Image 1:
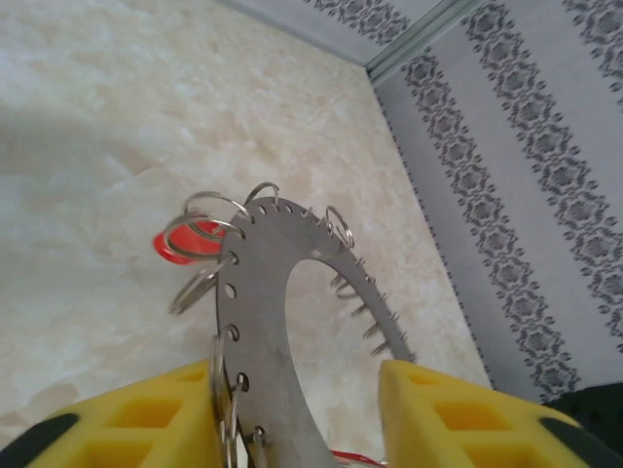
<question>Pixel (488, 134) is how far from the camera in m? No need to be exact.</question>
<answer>0.67 meters.</answer>
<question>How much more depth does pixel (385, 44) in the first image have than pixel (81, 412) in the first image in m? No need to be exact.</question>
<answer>0.69 meters.</answer>
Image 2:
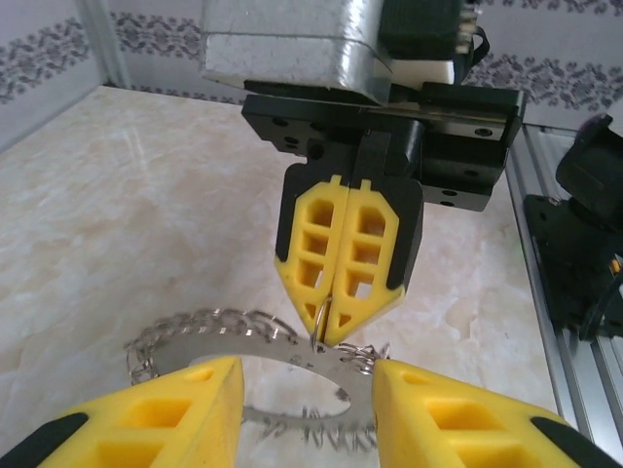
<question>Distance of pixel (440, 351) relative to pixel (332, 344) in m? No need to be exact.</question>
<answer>0.23 meters.</answer>
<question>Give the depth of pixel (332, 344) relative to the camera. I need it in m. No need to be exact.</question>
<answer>0.15 meters.</answer>
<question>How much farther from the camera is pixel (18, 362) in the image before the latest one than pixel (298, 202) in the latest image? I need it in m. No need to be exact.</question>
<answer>0.08 meters.</answer>
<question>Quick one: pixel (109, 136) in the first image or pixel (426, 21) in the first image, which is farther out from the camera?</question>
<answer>Pixel (426, 21) in the first image.</answer>
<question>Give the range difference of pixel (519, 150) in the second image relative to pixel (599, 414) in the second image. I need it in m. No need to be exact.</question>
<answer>0.28 meters.</answer>
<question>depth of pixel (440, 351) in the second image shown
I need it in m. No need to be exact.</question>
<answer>0.34 meters.</answer>
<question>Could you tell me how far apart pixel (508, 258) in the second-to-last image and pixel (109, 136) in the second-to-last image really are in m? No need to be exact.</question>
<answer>0.63 meters.</answer>
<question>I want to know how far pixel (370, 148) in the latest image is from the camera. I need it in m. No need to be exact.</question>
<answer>0.13 meters.</answer>
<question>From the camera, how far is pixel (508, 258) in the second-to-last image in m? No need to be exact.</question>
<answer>0.66 meters.</answer>
